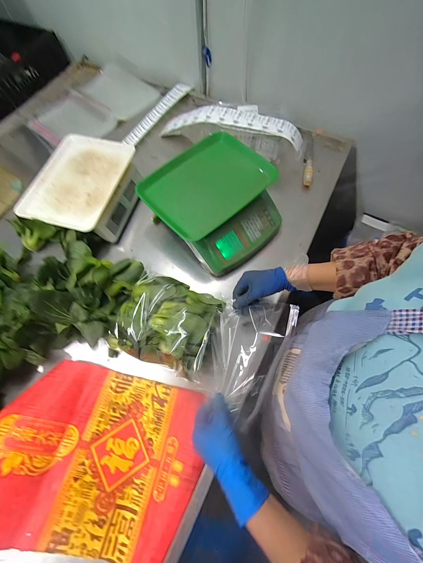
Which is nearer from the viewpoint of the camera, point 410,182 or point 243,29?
point 243,29

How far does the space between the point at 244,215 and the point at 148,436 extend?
1.678ft

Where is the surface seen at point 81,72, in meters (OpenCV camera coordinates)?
(-0.517, -0.833, 0.932)

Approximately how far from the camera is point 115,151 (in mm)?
626

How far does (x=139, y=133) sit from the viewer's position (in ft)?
2.52

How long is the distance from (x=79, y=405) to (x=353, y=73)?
1.03m

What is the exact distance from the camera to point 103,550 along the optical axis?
382 mm

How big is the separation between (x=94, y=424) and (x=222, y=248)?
1.466 feet

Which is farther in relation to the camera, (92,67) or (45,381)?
(92,67)

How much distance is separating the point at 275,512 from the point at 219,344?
0.23 meters

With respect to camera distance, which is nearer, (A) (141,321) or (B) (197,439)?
(B) (197,439)

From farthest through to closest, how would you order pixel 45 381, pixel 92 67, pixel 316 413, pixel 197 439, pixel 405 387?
1. pixel 92 67
2. pixel 45 381
3. pixel 197 439
4. pixel 316 413
5. pixel 405 387

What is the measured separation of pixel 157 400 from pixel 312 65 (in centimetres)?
82.5

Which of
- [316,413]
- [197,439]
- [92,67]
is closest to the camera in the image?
[316,413]

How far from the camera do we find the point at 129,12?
2.426 ft

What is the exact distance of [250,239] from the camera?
1.874 ft

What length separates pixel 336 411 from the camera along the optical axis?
23.2 cm

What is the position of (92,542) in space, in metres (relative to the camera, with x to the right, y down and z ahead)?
(-0.196, 0.434, 0.382)

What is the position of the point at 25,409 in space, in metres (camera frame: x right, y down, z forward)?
(-0.339, 0.233, 0.422)

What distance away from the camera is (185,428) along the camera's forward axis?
443mm

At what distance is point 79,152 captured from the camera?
622 millimetres

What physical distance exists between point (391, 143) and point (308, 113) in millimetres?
291

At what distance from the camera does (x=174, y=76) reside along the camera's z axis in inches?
33.10
